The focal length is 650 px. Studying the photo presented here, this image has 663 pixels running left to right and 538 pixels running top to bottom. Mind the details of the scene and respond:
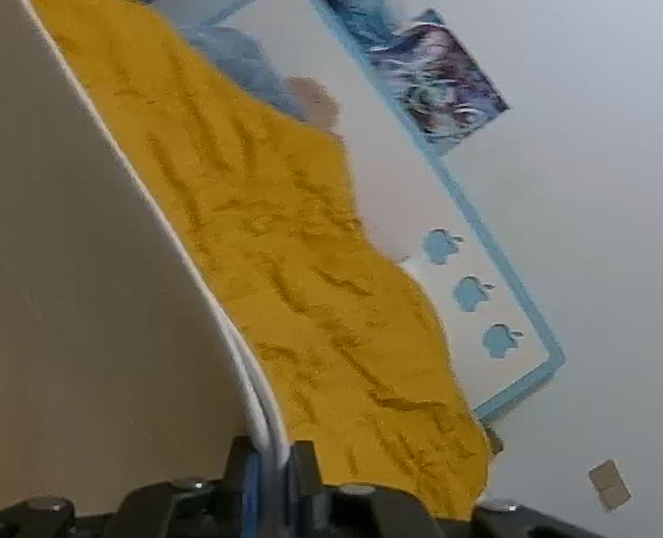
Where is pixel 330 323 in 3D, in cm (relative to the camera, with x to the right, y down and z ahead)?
(-0.3, 11.3, 137.1)

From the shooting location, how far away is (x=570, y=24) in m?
1.870

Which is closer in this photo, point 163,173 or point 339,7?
point 163,173

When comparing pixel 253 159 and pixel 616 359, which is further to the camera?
pixel 616 359

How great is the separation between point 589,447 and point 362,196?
40.78 inches

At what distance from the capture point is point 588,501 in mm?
1872

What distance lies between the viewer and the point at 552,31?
6.180 feet

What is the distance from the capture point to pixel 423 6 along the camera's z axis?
6.455 feet

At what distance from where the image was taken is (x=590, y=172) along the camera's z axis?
1.872 metres

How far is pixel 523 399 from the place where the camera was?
1914 millimetres

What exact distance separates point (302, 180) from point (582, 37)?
1.040 meters

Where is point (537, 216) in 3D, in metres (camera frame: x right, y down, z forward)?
(0.616, -0.160, 1.909)

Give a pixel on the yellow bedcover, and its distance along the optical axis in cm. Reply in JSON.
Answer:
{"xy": [331, 282], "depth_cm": 145.1}

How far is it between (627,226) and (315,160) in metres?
0.970

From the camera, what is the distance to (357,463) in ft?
3.487

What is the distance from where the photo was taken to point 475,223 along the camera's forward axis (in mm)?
1922

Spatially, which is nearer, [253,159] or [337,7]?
[253,159]

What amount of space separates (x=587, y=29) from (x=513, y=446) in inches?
51.54
